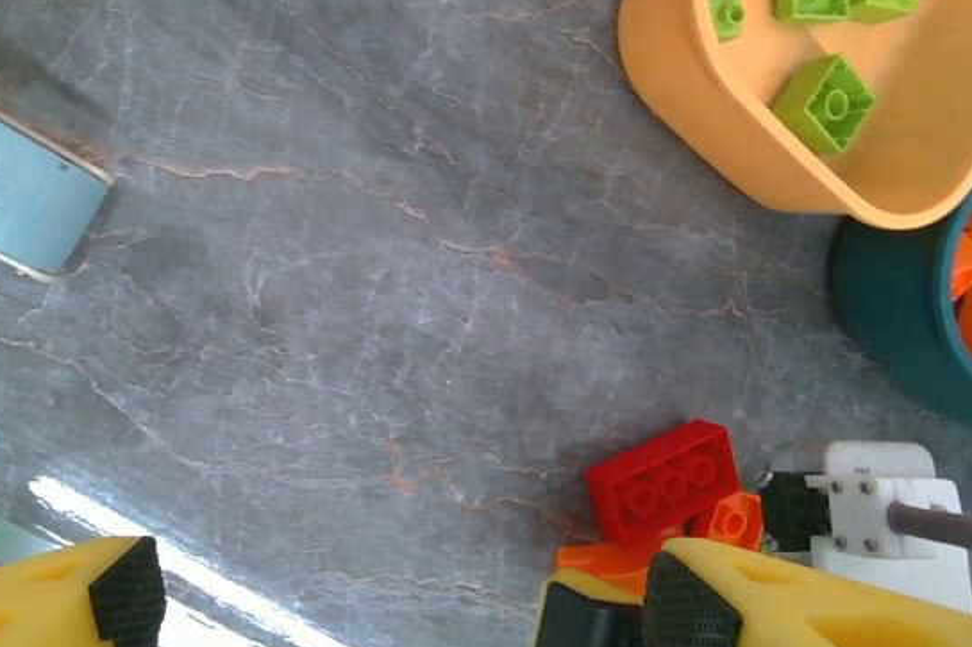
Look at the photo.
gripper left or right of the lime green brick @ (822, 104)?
Left.
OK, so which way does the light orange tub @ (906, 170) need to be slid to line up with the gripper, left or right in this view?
Left.
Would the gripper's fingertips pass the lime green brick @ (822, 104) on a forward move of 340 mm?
Yes.
